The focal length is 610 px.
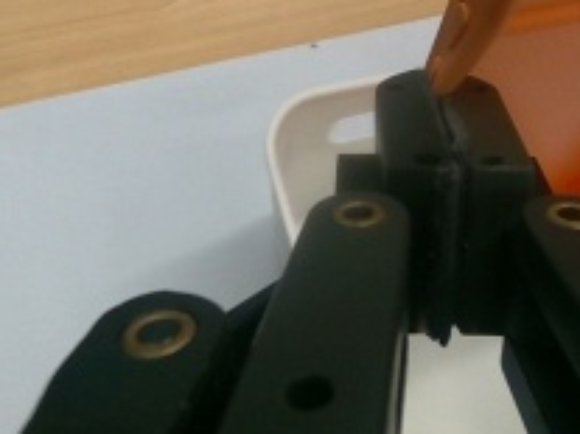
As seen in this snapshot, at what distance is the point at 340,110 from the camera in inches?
8.24

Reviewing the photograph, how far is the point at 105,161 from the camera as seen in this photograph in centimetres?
28.8

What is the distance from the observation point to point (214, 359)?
64 mm

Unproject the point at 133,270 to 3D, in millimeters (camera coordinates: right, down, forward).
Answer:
(-65, 22, 274)

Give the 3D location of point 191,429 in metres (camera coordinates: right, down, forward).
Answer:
(-0.008, 0.019, 0.058)

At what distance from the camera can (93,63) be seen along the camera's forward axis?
32.4cm

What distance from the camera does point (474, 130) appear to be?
0.302 ft

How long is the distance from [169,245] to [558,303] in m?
0.227

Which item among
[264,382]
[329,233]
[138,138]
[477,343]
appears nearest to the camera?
[264,382]

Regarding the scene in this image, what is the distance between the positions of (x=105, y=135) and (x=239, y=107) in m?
0.061

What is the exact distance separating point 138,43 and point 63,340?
15.4 cm

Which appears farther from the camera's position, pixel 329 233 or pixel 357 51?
pixel 357 51

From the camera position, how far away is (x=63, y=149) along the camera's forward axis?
0.945 feet

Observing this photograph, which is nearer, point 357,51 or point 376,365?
point 376,365

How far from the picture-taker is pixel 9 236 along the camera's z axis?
276 millimetres

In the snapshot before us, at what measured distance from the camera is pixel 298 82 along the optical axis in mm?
304

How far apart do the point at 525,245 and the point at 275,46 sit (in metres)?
0.277

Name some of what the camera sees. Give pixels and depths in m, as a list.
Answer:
- white bin [315,141]: 0.227 m
